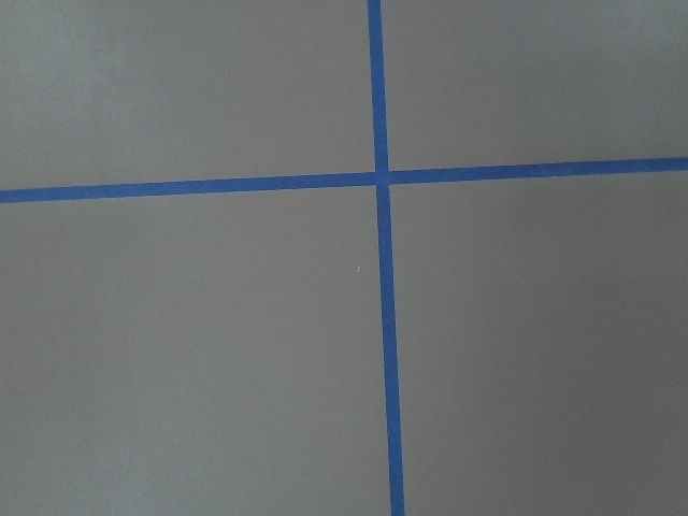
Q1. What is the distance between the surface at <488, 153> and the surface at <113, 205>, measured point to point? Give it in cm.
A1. 28.4

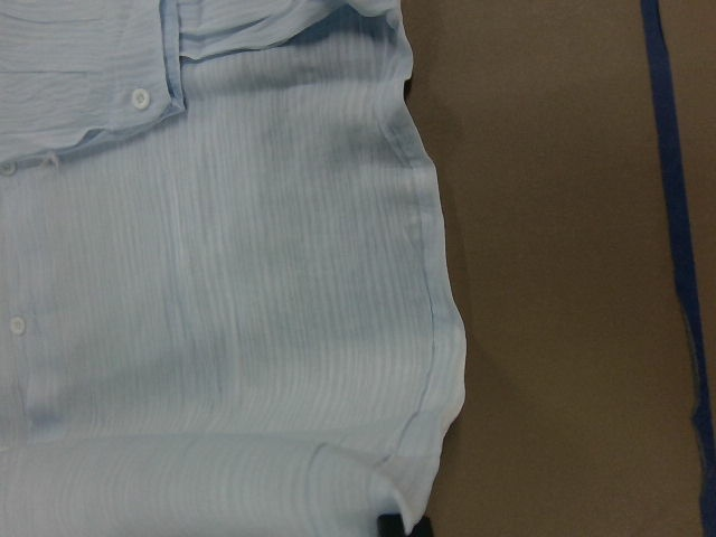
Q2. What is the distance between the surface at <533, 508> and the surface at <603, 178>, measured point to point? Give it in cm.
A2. 17.7

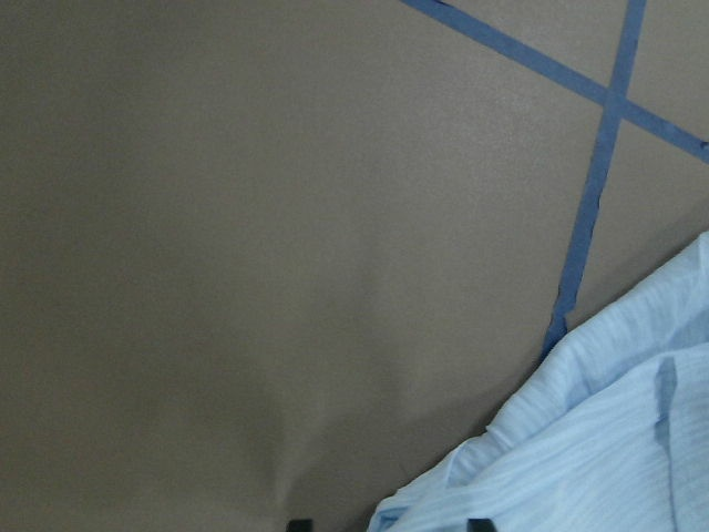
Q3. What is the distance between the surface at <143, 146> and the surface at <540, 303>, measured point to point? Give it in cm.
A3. 16.1

